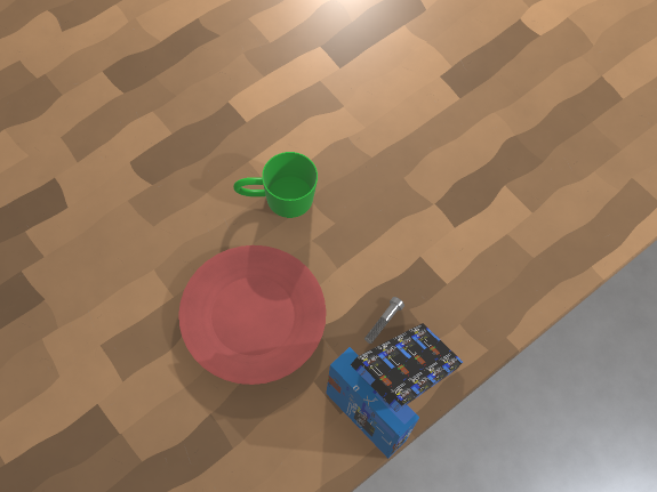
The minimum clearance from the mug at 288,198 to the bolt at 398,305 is 7 inches.
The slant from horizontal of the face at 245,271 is 22 deg.
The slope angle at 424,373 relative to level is 48 deg.
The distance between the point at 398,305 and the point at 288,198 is 8 inches.
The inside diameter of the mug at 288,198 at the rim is 3 inches.
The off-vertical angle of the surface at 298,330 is 69 deg.
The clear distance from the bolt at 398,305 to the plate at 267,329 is 2 inches.
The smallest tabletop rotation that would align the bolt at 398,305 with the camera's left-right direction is 53 deg.
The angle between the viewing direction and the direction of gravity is 24 deg.
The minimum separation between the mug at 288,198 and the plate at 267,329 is 2 inches.
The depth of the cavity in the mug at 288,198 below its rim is 2 inches.
